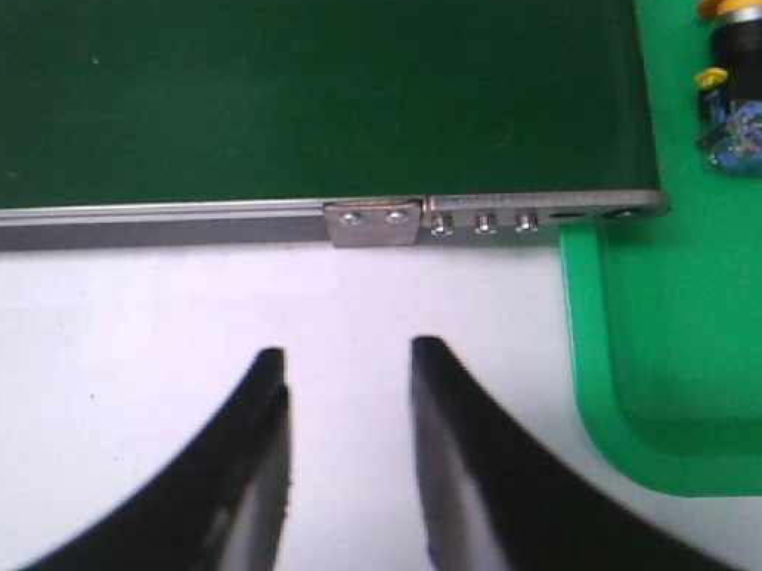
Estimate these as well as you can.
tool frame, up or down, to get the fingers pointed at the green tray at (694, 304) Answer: down
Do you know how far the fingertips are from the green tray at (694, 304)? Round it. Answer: 9 inches
